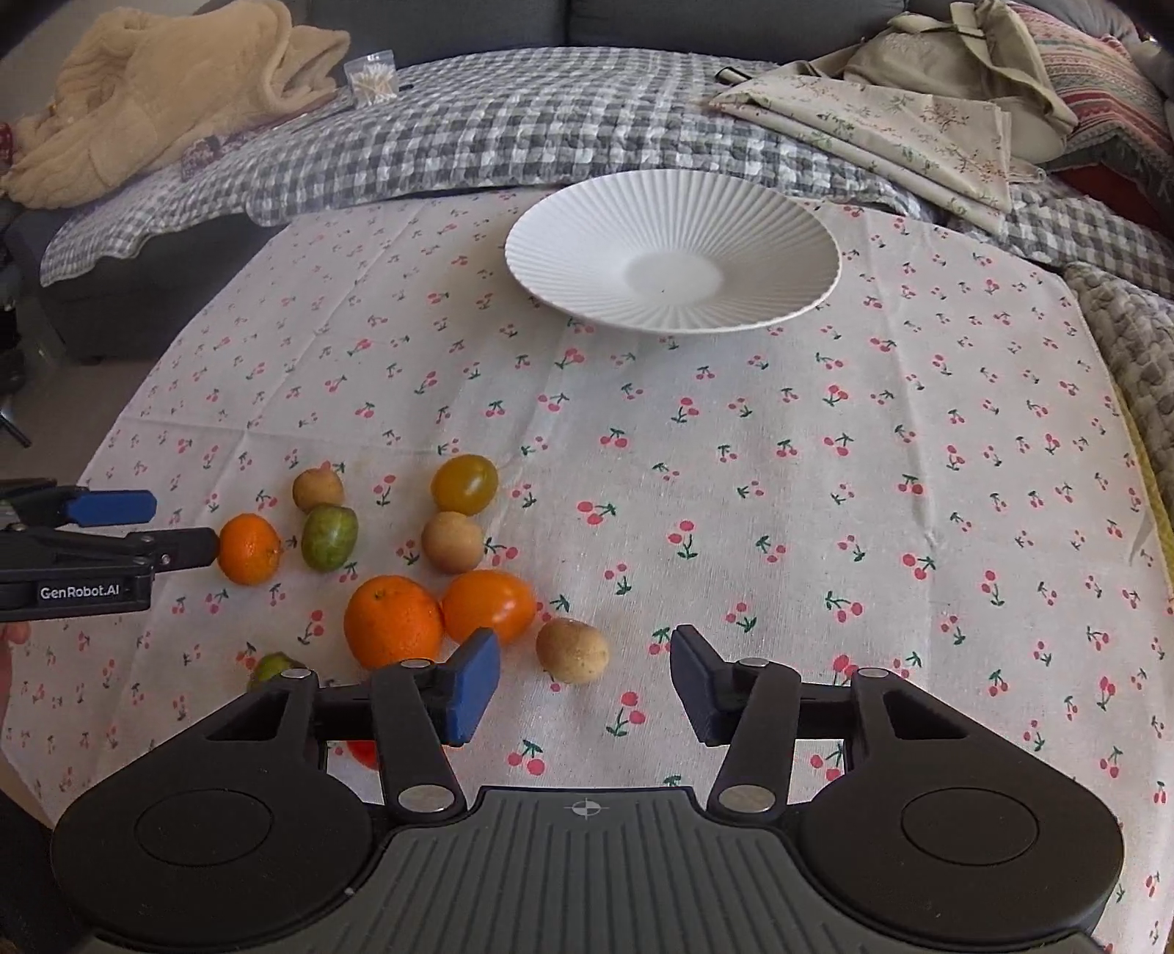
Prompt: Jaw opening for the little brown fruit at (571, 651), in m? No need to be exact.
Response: ~0.03 metres

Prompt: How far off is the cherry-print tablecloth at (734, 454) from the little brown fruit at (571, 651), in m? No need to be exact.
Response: ~0.13 metres

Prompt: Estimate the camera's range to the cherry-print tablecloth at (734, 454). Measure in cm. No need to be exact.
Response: ~26 centimetres

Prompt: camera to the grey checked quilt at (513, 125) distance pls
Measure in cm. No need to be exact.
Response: ~44 centimetres

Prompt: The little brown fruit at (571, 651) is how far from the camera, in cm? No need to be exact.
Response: ~20 centimetres

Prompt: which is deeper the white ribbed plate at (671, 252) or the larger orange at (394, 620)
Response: the white ribbed plate

